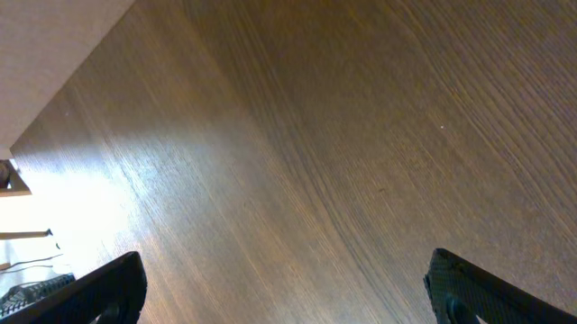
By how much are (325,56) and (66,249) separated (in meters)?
0.472

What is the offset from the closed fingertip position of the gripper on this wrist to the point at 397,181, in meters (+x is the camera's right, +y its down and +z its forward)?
(0.106, -0.015, 0.192)

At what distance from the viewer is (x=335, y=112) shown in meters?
0.303

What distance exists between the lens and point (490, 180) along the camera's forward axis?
0.860ft

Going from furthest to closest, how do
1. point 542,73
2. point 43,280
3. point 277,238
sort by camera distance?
point 43,280 > point 277,238 > point 542,73

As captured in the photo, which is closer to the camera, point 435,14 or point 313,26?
point 435,14

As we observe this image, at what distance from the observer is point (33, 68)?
38.1 centimetres

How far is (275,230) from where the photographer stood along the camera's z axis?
33.1cm

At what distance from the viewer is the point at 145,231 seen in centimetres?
39.1

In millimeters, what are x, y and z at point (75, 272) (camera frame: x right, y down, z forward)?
(-327, 167, 440)

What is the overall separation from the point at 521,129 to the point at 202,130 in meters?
0.325

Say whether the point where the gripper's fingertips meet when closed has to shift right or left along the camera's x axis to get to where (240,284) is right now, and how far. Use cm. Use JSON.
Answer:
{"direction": "left", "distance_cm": 5.9}

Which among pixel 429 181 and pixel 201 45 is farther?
pixel 201 45

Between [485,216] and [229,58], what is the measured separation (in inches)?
12.23

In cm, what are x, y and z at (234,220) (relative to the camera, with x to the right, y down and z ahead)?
(-6.5, 6.8, 34.7)

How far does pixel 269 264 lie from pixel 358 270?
0.100 metres

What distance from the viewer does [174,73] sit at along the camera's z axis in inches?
14.29

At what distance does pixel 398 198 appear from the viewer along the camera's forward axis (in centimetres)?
28.8

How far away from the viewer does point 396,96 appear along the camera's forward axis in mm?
284

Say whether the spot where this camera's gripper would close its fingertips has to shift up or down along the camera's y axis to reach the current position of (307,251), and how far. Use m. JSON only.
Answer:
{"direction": "down", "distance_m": 0.064}

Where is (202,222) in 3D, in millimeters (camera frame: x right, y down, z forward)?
(-108, 74, 362)

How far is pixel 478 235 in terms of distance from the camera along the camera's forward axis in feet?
0.878

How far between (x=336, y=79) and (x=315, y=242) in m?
0.174

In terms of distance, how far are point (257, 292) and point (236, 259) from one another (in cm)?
4.5

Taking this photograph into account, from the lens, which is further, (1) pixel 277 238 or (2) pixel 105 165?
(2) pixel 105 165

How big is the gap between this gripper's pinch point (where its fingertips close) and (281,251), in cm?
24.4

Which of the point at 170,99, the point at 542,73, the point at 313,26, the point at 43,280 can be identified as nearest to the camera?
the point at 542,73
